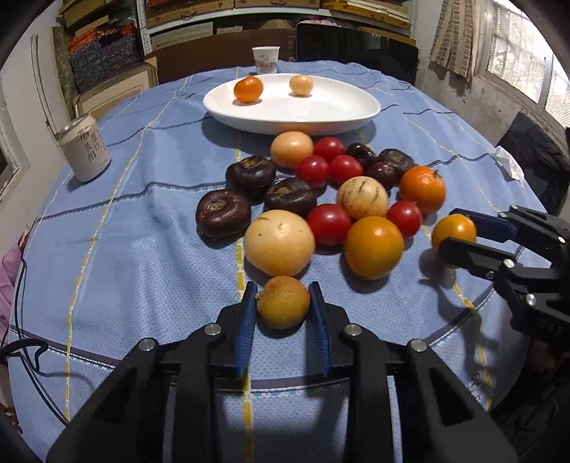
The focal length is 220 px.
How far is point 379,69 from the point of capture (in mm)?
1113

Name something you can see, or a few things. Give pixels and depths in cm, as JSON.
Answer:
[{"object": "blue checked tablecloth", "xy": [124, 250], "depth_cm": 14.8}, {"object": "striped pale melon", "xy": [362, 198], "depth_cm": 13.9}, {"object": "small pale fruit", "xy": [301, 84], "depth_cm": 30.2}, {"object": "tangerine", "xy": [248, 88], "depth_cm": 27.5}, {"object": "big pale yellow fruit", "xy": [280, 243], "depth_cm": 12.1}, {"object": "paper cup", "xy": [264, 58], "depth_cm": 42.5}]

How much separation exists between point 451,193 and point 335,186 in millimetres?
143

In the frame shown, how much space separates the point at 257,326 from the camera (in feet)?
0.388

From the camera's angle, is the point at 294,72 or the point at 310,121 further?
the point at 294,72

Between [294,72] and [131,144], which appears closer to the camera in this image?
[131,144]

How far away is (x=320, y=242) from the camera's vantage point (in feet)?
0.462

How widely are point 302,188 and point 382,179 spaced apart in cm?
7.2

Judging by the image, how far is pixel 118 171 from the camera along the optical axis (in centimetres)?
22.1

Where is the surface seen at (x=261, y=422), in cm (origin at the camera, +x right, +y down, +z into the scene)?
(-1.0, 9.7, 8.2)

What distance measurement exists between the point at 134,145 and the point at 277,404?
36.0 cm

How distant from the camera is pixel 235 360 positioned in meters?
0.067

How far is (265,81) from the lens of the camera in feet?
1.101

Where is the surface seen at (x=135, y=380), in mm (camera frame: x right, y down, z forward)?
(-47, 47, 47)

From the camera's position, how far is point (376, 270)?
0.391 feet

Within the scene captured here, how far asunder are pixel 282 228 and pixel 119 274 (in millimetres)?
132

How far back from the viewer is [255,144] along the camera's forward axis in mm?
235
